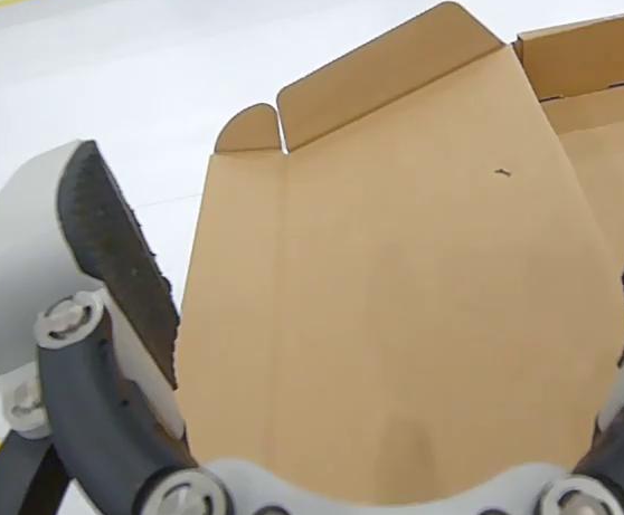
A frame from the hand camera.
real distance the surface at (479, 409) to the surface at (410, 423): 3.5 cm.
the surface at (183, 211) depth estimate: 148.0 cm.
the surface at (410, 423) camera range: 27.2 cm.
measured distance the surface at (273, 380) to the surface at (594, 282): 18.1 cm.
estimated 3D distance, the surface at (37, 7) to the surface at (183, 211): 183.3 cm.
